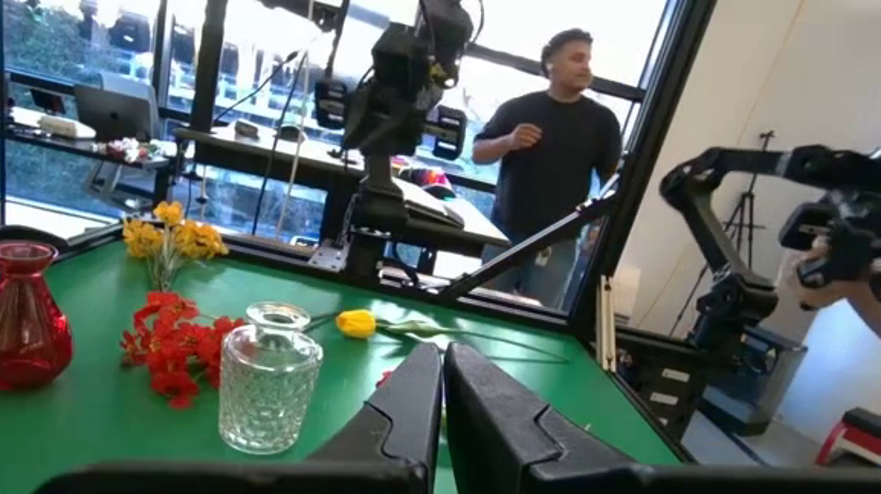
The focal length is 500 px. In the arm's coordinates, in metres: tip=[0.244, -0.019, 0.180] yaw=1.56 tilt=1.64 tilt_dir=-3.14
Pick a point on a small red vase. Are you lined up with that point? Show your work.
Small red vase: pixel (17, 342)
Spot straight below the gripper: below the image
Offset right in the image: about -0.256 m
Offset up in the image: about 0.228 m
Image right, in the arm's axes = (cos(yaw), sin(yaw)) = (cos(1.56), sin(1.56)) = (0.011, 1.000)
Image up, in the arm's axes = (-sin(yaw), cos(yaw)) = (-1.000, 0.011)
Move = offset right * image right + offset up * image up = -0.256 * (0.011, 1.000) + 0.228 * (-1.000, 0.011) = (-0.231, -0.253) m
Goal = tip + move = (0.244, -0.019) + (-0.231, -0.253) = (0.013, -0.272) m
Length of the move = sqrt((-0.231)^2 + (-0.253)^2) = 0.343 m
Lined up (within 0.02 m)? 0.343 >= 0.02, so no
